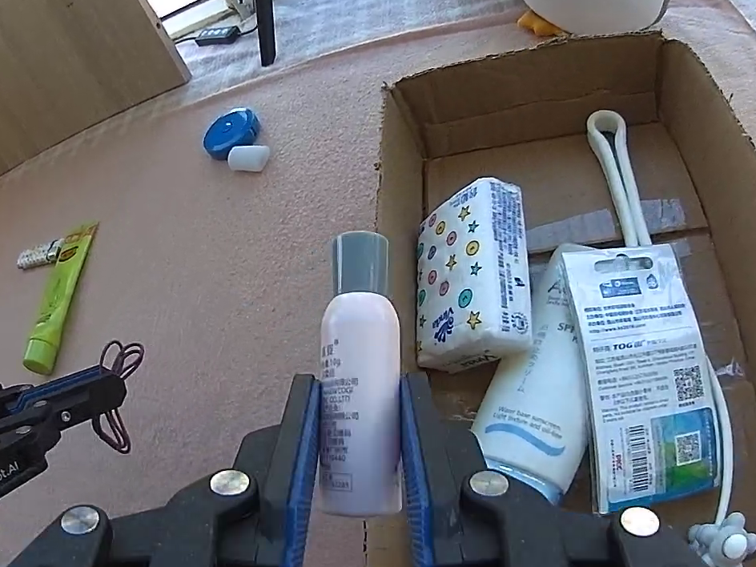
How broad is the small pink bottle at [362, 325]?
It's about 1.9cm across.
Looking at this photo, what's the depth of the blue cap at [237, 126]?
Roughly 38.9cm.
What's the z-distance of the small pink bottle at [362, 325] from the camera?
Depth: 11.9cm.
